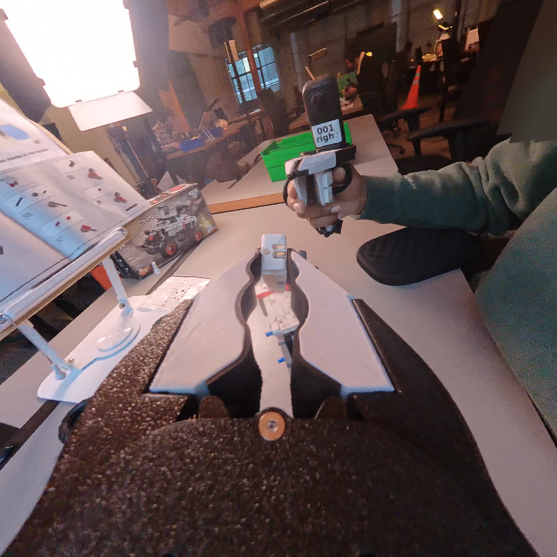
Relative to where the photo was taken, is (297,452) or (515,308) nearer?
(297,452)

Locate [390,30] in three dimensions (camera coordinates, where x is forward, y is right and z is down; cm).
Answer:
(416.7, 199.9, -442.1)

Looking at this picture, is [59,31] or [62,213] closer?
[62,213]

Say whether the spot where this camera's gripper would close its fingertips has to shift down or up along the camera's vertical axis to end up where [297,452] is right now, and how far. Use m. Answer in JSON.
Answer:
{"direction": "down", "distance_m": 0.050}

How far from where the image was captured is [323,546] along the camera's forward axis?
0.037m

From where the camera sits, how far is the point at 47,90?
49.8 cm

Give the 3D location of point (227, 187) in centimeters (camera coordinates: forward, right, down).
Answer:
(95.1, -20.8, -36.9)

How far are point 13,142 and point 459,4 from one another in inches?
237.41

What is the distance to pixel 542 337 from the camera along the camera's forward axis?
209mm

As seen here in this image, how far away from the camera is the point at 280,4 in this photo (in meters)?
4.630

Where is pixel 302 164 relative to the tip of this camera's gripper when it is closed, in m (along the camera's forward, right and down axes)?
(0.089, 0.025, -0.104)

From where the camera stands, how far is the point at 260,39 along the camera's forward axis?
4.835 metres

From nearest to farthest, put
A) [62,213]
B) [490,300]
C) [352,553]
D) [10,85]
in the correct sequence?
[352,553] < [490,300] < [62,213] < [10,85]

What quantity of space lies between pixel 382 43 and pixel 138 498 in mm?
6167

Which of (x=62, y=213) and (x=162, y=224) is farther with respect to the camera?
(x=162, y=224)

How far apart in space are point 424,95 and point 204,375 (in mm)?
6321

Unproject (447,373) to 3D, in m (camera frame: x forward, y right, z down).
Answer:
(0.251, 0.181, 0.102)

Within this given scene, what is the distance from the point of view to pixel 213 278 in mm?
516

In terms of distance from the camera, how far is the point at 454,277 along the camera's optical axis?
347 millimetres

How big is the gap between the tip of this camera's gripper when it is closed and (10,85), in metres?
0.655

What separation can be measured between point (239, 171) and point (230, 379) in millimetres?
1174

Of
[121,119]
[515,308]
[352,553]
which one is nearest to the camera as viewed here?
[352,553]

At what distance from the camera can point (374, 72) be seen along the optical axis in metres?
2.830

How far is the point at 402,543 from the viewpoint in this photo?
0.038 m

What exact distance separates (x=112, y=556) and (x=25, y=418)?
1.616 ft

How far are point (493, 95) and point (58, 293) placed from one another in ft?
4.871

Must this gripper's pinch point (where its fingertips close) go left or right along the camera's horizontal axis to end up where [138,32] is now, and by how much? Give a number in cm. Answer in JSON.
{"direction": "left", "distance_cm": 30.2}
